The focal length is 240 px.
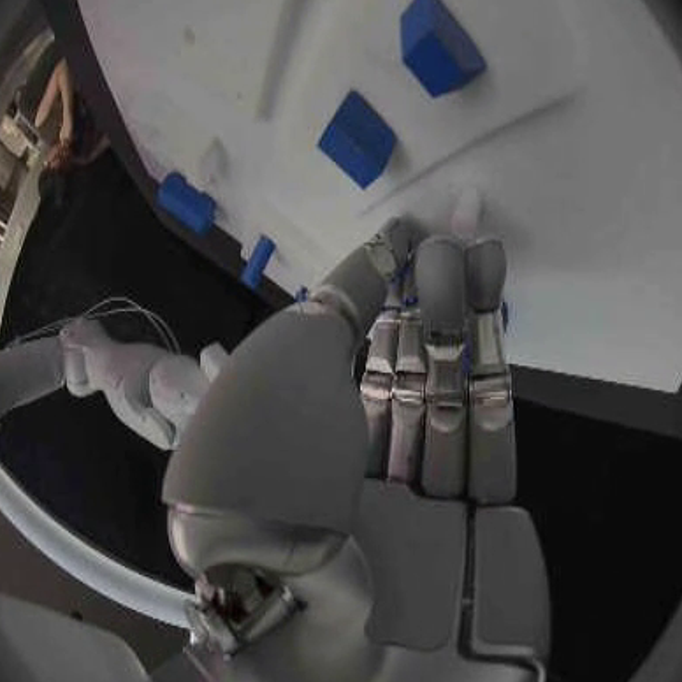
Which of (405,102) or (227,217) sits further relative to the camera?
(227,217)

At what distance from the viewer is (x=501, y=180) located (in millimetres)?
67

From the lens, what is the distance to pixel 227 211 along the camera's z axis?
8.79 inches

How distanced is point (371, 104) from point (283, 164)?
0.07m

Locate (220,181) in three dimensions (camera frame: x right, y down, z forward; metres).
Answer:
(-0.106, -0.112, 0.174)

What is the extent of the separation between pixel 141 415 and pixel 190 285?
90.3cm

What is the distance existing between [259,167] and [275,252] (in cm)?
9.1

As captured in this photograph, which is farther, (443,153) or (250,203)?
(250,203)

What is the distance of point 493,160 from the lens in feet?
0.21

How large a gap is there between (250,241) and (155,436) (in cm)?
24.7

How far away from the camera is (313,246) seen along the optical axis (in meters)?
0.19

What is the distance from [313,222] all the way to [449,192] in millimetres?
101

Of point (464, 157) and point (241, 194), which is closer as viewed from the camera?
point (464, 157)

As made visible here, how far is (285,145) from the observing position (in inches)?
4.20

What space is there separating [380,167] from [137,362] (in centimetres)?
39.7

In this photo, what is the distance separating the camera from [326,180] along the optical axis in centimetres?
11.7

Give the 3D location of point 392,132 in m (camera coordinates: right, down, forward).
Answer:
(0.019, -0.059, 0.070)

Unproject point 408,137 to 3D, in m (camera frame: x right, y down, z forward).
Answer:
(0.024, -0.056, 0.069)

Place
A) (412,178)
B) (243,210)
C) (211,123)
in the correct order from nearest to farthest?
(412,178) → (211,123) → (243,210)

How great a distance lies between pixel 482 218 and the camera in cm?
8.8

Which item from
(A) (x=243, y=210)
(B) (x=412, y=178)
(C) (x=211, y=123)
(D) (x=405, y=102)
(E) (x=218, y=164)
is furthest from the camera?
(A) (x=243, y=210)

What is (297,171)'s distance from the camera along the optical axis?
121 mm

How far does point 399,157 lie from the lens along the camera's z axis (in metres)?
0.08
